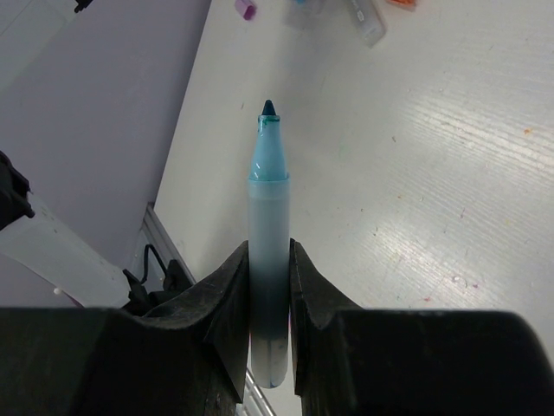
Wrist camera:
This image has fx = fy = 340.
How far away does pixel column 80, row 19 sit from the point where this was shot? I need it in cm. Roughly 56.2 cm
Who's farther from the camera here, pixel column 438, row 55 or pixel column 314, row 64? Pixel column 314, row 64
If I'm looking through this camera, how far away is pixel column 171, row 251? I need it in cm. Roughly 67.9 cm
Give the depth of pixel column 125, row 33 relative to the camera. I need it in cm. Roughly 60.6 cm
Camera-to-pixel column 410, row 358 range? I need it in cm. Roughly 3.0 cm
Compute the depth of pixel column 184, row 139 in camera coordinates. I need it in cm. Roughly 67.5 cm
